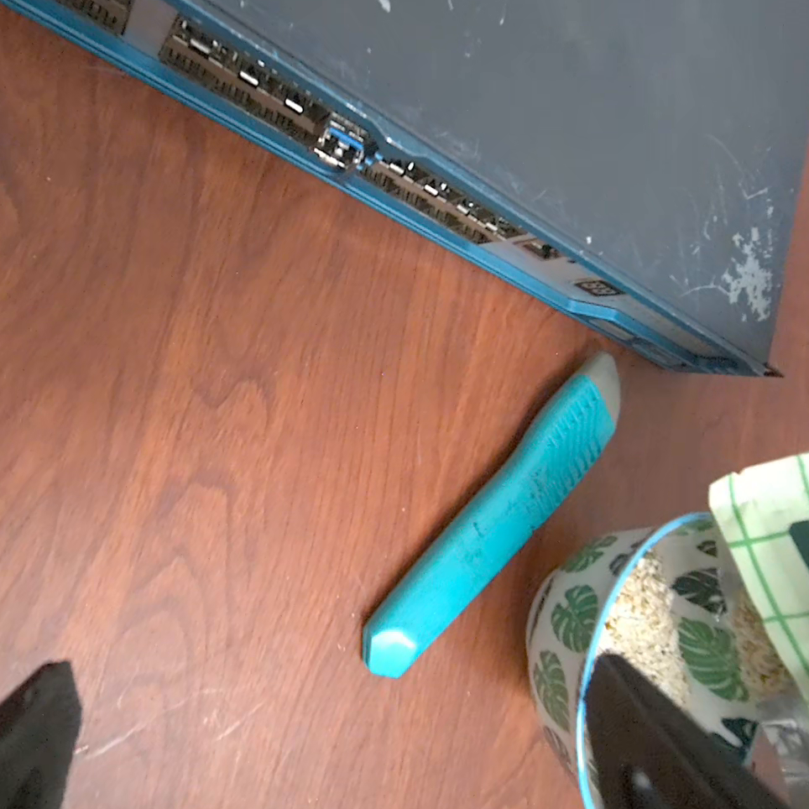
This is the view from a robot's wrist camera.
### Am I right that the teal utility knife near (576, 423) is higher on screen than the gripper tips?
Yes.

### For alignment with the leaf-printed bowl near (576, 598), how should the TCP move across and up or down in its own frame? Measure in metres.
To center the leaf-printed bowl near (576, 598) on the tool axis, the gripper moves 0.087 metres to the right and 0.079 metres down.

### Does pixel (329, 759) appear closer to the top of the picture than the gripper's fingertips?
No.

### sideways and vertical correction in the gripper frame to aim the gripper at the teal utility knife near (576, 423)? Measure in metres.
Go 0.100 metres to the right and 0.041 metres down.

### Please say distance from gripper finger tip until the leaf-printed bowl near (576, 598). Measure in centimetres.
About 14.5 centimetres from the leaf-printed bowl near (576, 598).

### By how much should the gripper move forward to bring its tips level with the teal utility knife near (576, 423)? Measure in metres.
That'd be 0.136 metres.

